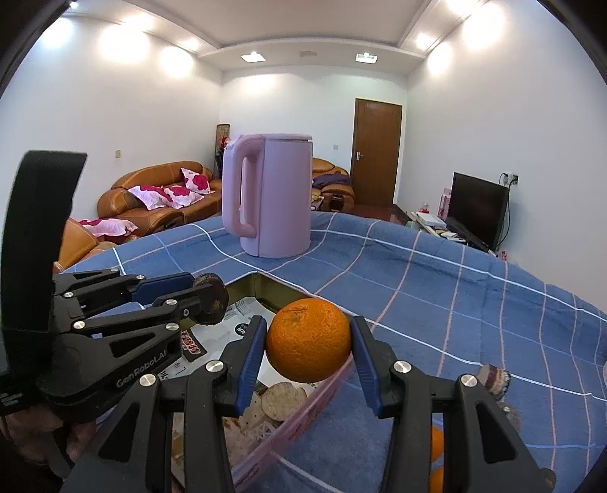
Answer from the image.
Q1. Say whether the spot at (470, 126) sits closer to the lens than the spot at (242, 407) does. Return a boolean.
A1. False

Q2. Looking at this photo, what's the depth of the spot at (361, 73)? A rough figure will do.
A2. 3.1 metres

Q3. Seen from the camera, which is farther off, the spot at (156, 273) or the spot at (188, 329)?
A3. The spot at (156, 273)

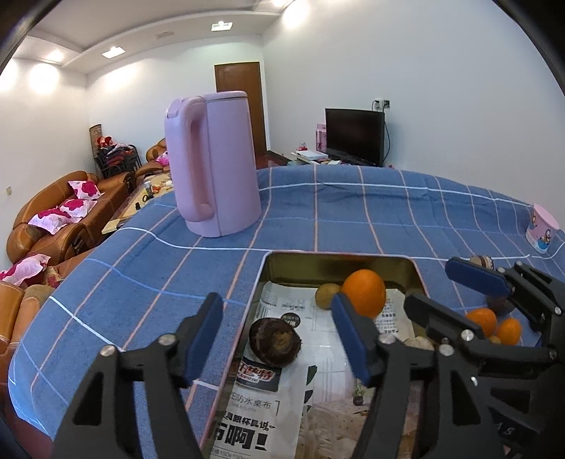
Q4. Say whether the spot at (326, 84) sits closer to the lens than the spot at (354, 345) does. Return a boolean.
A4. False

Q5. Looking at this photo, what's the depth of the spot at (349, 273)? A rough figure will do.
A5. 0.2 metres

Q6. Seen from the camera, which is farther off, the spot at (279, 60) or the spot at (129, 278)?
A6. The spot at (279, 60)

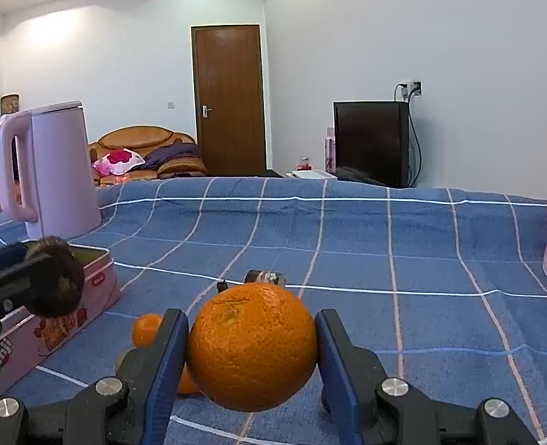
Q7. Say whether the spot at (315, 345) sits closer to the lens than the spot at (105, 148) does. Return a boolean.
A7. True

Q8. Looking at this photo, what's the depth of the spot at (184, 38)? A rough figure will do.
A8. 3.9 metres

Q9. Seen from the camera, which is farther off, the spot at (371, 39) or the spot at (18, 28)?
A9. The spot at (18, 28)

